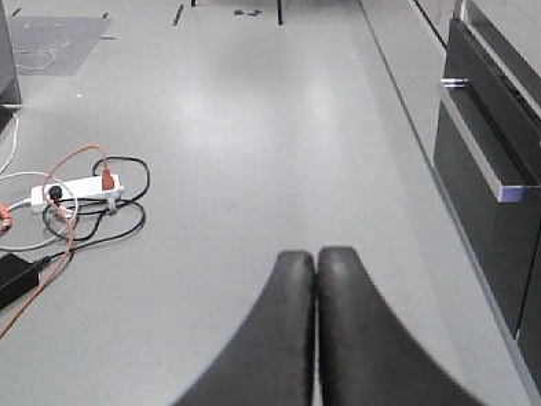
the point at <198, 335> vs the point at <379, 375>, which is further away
the point at <198, 335>
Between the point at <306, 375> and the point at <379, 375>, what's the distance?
0.01 m
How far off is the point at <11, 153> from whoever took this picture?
1.99 m
